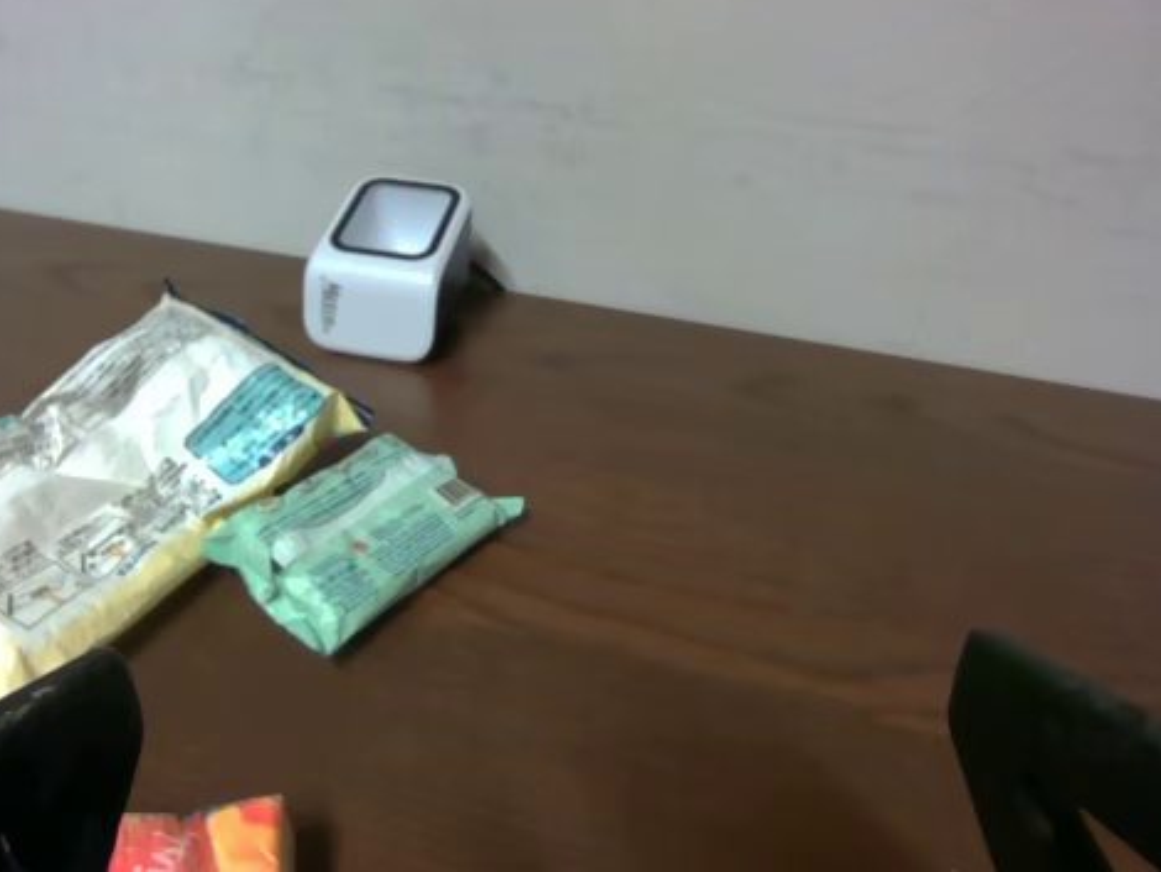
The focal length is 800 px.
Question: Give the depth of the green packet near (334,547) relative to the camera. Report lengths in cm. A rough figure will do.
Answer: 32 cm

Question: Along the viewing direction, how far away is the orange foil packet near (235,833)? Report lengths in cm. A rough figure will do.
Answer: 21 cm

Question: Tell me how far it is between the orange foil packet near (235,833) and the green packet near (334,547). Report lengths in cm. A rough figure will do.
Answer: 12 cm

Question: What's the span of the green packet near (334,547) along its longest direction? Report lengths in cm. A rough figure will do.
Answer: 11 cm

